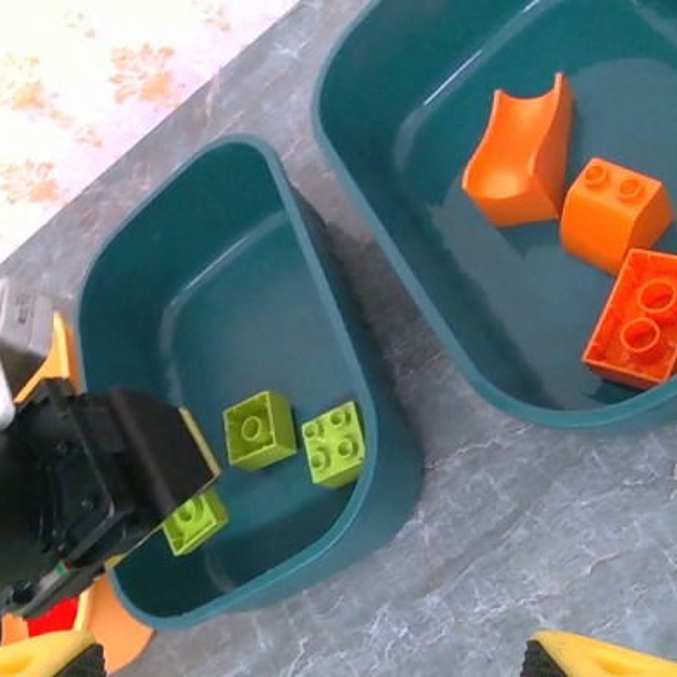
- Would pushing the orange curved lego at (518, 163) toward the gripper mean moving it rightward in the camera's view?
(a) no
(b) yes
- (a)
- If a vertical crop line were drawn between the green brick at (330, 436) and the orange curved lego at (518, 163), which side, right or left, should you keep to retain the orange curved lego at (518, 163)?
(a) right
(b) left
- (a)
